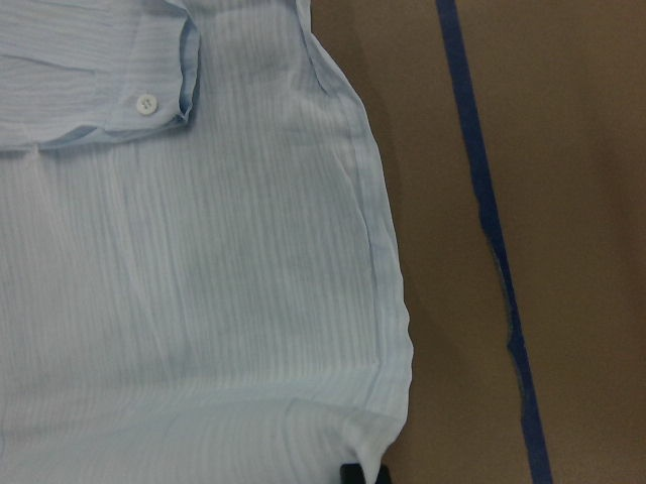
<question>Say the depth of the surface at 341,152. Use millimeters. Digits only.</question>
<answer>254</answer>
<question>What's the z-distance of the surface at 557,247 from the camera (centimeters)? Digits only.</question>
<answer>23.9</answer>
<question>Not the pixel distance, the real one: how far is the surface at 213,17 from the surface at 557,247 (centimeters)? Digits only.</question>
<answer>23.0</answer>
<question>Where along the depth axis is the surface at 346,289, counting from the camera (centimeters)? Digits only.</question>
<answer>26.0</answer>
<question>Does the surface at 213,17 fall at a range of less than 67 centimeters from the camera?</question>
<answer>yes</answer>
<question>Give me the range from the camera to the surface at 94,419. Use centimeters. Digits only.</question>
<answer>28.5</answer>
